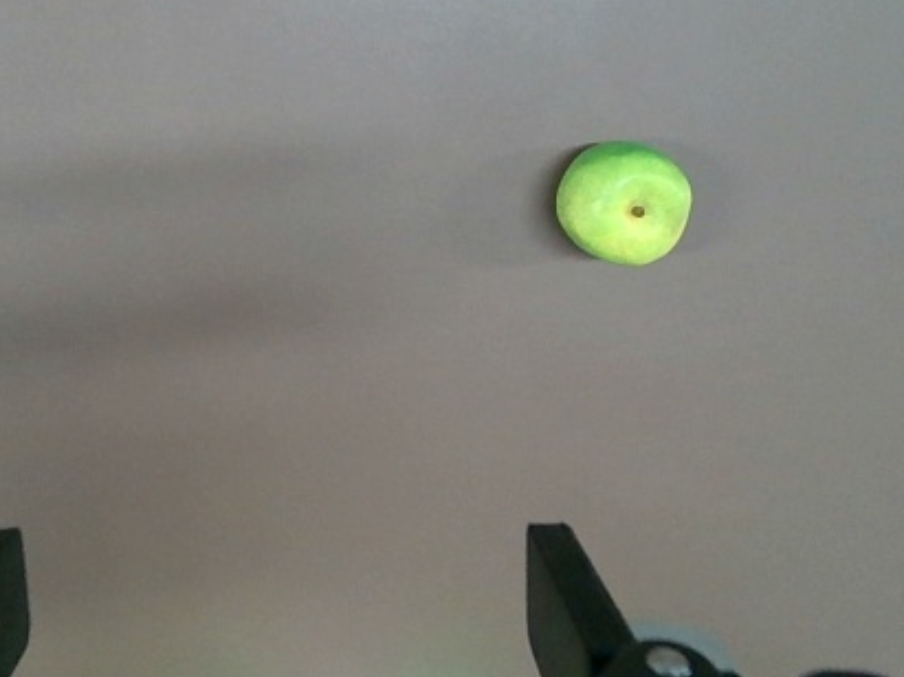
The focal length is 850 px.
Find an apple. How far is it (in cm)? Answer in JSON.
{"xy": [623, 194], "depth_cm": 52.9}
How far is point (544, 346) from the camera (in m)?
0.617
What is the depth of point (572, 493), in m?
0.644
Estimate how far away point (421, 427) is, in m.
0.633
